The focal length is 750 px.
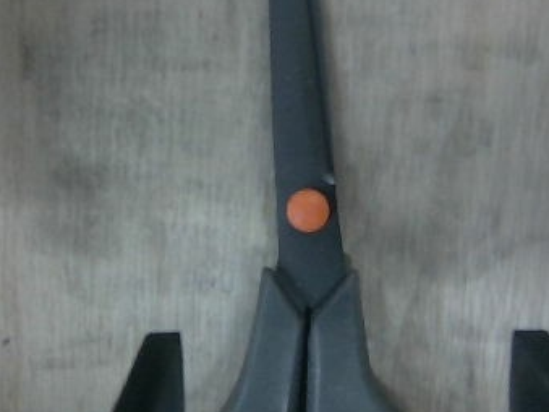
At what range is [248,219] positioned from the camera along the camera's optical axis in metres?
0.182

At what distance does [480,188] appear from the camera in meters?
0.176

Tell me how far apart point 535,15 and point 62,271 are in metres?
0.128

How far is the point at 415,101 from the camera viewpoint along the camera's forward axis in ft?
0.567

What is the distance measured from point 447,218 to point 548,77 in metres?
0.040

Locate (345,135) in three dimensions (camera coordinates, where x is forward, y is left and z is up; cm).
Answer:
(17.5, -1.7, 1.7)

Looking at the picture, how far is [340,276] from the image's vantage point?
17.5cm

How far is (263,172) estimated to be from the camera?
179mm

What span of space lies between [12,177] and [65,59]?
0.032m

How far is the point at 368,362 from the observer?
17.8 cm

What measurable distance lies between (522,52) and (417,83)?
25 mm

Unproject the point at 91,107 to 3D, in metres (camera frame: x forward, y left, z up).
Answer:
(0.180, 0.044, 0.024)

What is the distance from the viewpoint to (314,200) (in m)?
0.172

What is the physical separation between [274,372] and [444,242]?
0.164ft

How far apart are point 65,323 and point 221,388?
42 millimetres

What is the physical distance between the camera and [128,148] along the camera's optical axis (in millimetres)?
181

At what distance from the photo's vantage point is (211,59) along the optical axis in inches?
6.90

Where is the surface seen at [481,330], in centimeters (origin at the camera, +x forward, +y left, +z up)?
(18.2, -5.0, -3.0)
